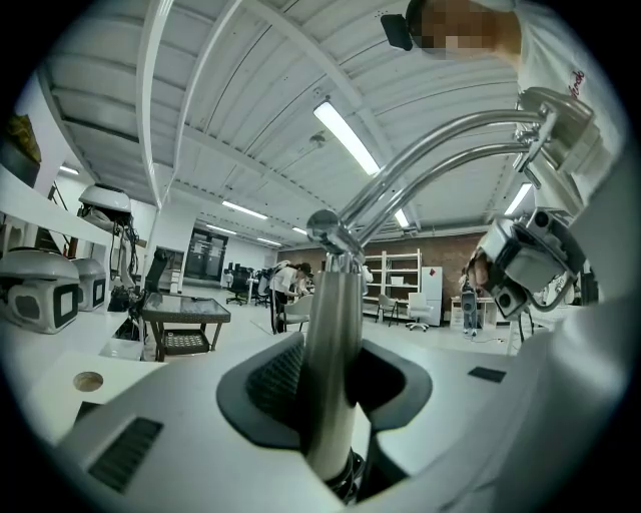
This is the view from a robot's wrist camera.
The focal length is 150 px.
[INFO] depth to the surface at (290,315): 1.88 meters
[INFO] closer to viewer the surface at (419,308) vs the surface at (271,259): the surface at (419,308)
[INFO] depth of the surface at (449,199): 2.57 meters
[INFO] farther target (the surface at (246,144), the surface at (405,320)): the surface at (405,320)
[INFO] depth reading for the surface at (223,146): 1.83 meters
